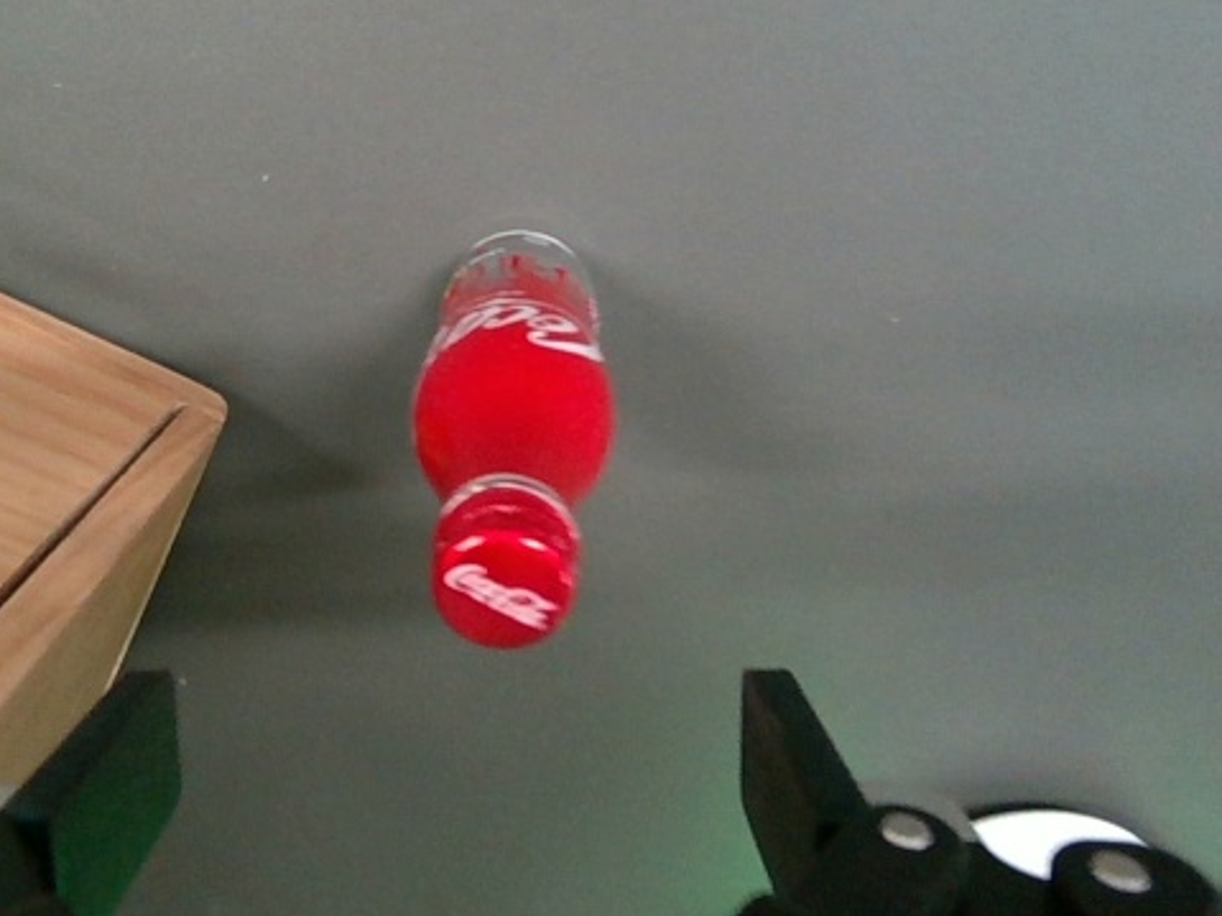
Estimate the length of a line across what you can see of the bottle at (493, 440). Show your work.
Physical size ≈ 4.7 cm
Edge pixels: (417, 440), (611, 440)
Size in the image = 611 − 417 = 194 px
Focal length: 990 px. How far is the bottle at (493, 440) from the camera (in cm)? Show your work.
Distance from the camera = focal length × physical size ÷ size in the image = 990 × 4.7 ÷ 194 = 24.0 cm
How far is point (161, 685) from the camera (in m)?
0.140
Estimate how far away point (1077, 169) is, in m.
0.338
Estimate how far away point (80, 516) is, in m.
0.273
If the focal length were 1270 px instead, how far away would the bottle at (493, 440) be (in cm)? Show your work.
Distance from the camera = focal length × physical size ÷ size in the image = 1270 × 4.7 ÷ 194 = 30.8 cm
